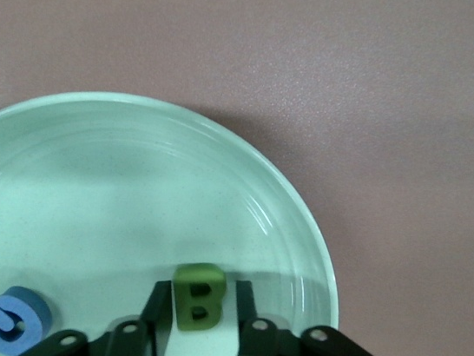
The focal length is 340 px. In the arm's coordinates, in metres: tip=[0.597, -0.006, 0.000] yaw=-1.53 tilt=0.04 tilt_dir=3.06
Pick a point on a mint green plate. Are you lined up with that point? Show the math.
Mint green plate: at (81, 194)
Spot straight below the gripper: (203, 299)
Error right in the image ≈ -0.055 m
Error up in the image ≈ 0.053 m
Image right, in the arm's axes = (cos(yaw), sin(yaw)) = (cos(-1.53), sin(-1.53)) = (0.041, -0.999)
Image up, in the arm's axes = (-sin(yaw), cos(yaw)) = (0.999, 0.041)
Move = error right × image right + error up × image up = -0.055 × (0.041, -0.999) + 0.053 × (0.999, 0.041) = (0.051, 0.057) m
Goal = tip + move = (0.597, -0.006) + (0.051, 0.057) = (0.648, 0.051) m
Distance to move = √(0.051² + 0.057²) = 0.076 m
Lined up (within 0.02 m)? 0.076 ≥ 0.02, so no
